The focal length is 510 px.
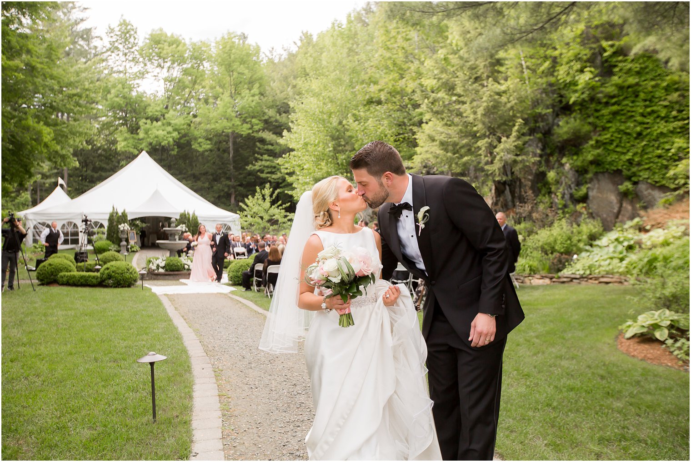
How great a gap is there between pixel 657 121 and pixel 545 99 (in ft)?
11.1

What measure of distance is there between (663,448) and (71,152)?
17082mm

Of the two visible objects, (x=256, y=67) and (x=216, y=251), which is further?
(x=256, y=67)

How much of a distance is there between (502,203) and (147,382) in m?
14.7

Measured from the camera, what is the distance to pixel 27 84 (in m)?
12.9

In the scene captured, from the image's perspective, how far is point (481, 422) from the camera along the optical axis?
2.72 metres

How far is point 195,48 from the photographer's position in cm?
1892

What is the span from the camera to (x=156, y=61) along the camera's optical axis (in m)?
18.5

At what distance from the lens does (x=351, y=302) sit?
3061mm

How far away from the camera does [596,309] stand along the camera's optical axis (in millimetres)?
9766

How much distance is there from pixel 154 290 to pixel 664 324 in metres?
11.9

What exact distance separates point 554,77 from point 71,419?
17399 millimetres

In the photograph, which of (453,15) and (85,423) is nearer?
(85,423)

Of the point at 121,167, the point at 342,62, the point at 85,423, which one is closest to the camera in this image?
the point at 85,423

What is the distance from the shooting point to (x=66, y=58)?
57.9 feet

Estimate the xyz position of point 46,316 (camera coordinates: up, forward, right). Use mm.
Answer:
(-1517, 9016, -5279)

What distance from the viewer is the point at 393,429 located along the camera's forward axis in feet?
9.70

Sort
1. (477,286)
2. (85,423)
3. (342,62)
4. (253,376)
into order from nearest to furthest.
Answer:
(477,286), (85,423), (253,376), (342,62)

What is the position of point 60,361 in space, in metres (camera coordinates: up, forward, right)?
(-1.59, 6.21, -3.46)

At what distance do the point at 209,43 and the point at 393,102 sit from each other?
25.2 ft

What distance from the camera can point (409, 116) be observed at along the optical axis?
70.2 ft

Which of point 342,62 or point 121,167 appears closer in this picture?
point 121,167

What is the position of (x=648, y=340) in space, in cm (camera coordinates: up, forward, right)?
(-165, 764, 454)
